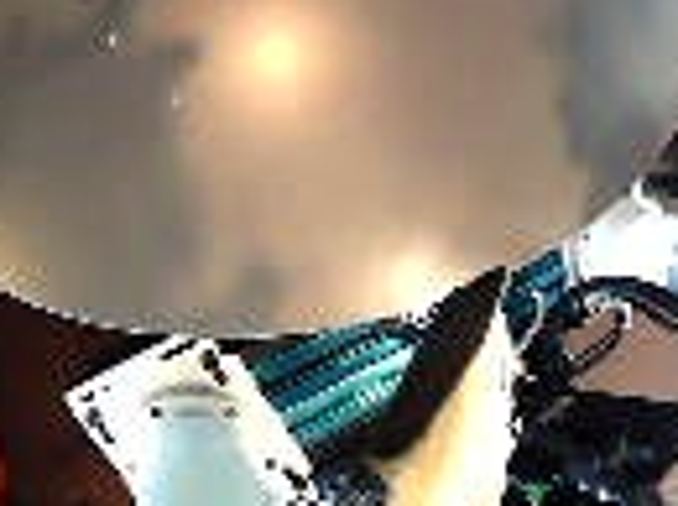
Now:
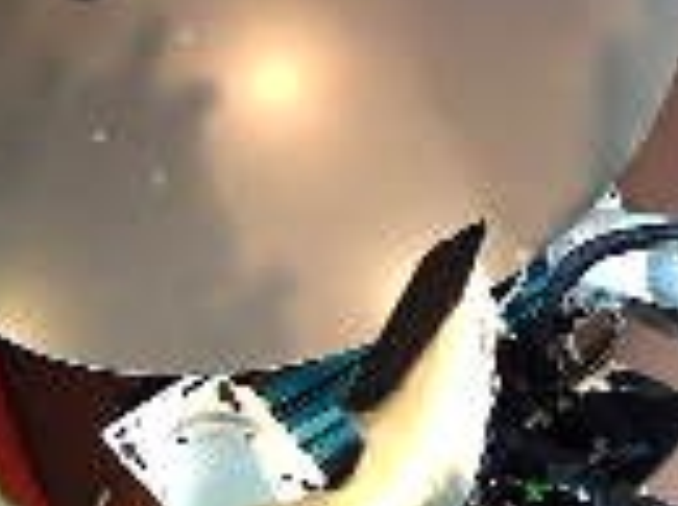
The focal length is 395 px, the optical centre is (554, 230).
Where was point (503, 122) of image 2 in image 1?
[550, 94]
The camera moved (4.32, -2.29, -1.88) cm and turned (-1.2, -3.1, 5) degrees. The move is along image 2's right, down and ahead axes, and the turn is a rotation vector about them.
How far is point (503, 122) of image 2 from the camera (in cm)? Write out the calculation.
Match in image 1: (550, 94)
Lens distortion: small
Without the rotation = (550, 94) rotated by (1.2, 3.1, -5) degrees = (559, 85)
Disparity in x = 559 - 503 = 56 px
Pixels from centre = 559 - 554 = 5 px
Depth = (focal length * move right - pixels from centre * move ahead) / disparity = (395 * 4.32 - 5 * (-1.88)) / 56 = (1706.4 - (-9.4)) / 56 = 1715.8 / 56 = 30.6 cm
